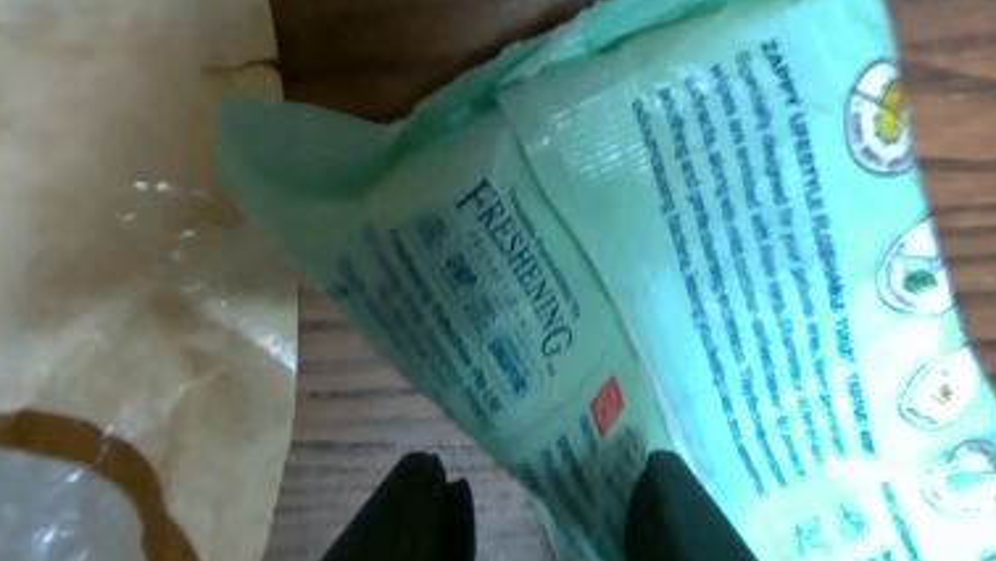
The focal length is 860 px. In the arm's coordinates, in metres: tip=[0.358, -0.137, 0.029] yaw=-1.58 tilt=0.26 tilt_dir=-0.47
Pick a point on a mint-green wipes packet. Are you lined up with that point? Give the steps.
Mint-green wipes packet: at (728, 304)
Spot straight below the gripper: (504, 473)
Gap right in the image ≈ 0.030 m
Gap up in the image ≈ 0.017 m
Image right, in the arm's axes = (cos(yaw), sin(yaw)) = (cos(-1.58), sin(-1.58)) = (-0.009, -1.000)
Image up, in the arm's axes = (-sin(yaw), cos(yaw)) = (1.000, -0.009)
Move = gap right × image right + gap up × image up = 0.030 × (-0.009, -1.000) + 0.017 × (1.000, -0.009) = (0.017, -0.030) m
New position = tip + move = (0.358, -0.137) + (0.017, -0.030) = (0.375, -0.167) m
Length of the move = √(0.017² + (-0.030)²) = 0.034 m
Lined up (within 0.02 m)? 0.034 ≥ 0.02, so no
